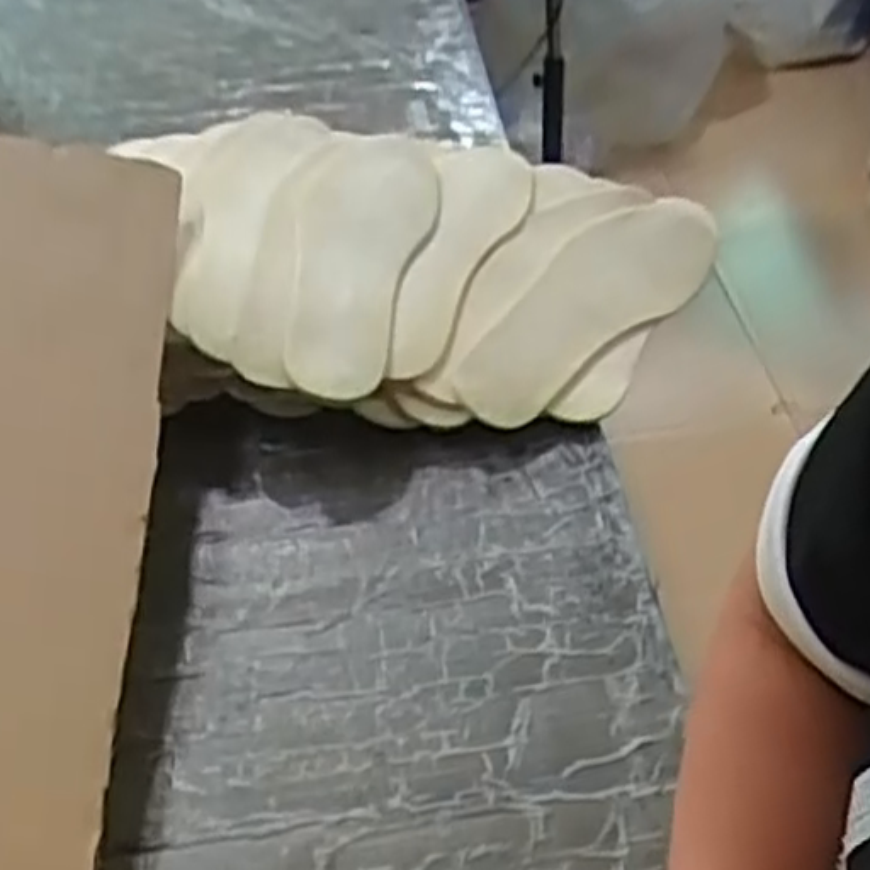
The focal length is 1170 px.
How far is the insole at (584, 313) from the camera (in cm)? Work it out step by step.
Endpoints: (461, 400), (708, 211)
Actual size ≈ 22.7 cm
Size in the image = √((708 − 461)² + (400 − 211)²) = 311 px
Depth = focal length × actual size / size in the image = 1170 × 22.7 / 311 = 85.4 cm
